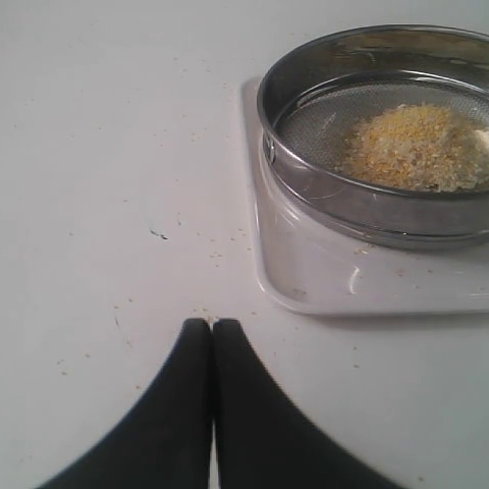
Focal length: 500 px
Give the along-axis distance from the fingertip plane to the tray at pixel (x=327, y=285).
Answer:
157 mm.
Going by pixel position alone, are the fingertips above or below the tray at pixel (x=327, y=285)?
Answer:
Below.
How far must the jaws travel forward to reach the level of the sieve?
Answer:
167 mm.
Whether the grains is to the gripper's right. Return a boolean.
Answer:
True
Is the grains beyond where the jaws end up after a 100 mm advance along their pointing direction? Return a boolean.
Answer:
True
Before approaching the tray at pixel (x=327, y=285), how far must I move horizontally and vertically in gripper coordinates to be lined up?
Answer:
70 mm right; 64 mm down.
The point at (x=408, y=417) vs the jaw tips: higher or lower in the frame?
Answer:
Lower.
